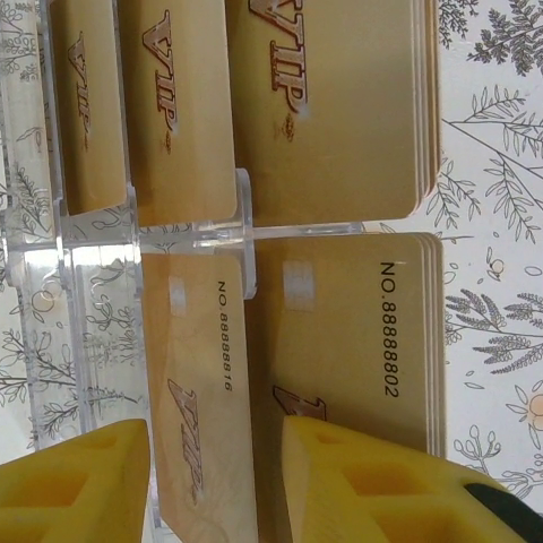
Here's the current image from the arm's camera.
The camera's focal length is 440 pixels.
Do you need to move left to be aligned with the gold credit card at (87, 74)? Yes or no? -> Yes
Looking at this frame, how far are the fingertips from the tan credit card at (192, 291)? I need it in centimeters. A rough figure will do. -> The gap is 3 centimetres.
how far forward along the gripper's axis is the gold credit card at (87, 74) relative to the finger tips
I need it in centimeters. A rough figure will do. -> 7 centimetres or so.
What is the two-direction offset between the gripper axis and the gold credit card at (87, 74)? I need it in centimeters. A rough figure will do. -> Move the gripper 3 centimetres left and 7 centimetres up.
